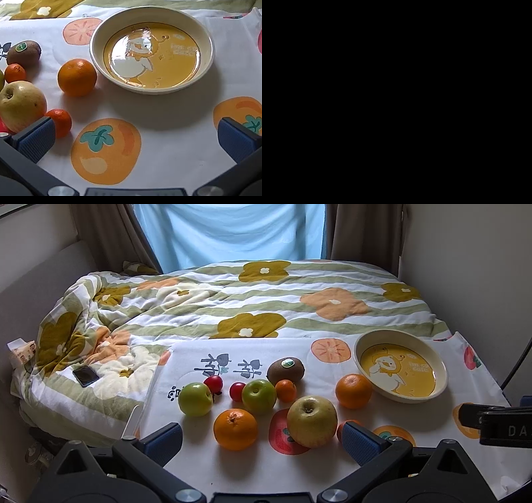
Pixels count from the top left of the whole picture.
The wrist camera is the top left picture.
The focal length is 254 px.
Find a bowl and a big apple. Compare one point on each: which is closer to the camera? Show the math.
Bowl: at (208, 51), depth ≈ 39.4 cm
Big apple: at (22, 104), depth ≈ 29.8 cm
Comparison: 29.8 < 39.4
Closer: big apple
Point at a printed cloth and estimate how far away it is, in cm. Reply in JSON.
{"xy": [165, 115], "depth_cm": 34.7}
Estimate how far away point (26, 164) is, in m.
0.070
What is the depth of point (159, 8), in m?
0.466
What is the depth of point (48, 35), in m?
0.471
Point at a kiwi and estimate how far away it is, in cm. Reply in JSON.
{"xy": [23, 53], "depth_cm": 39.2}
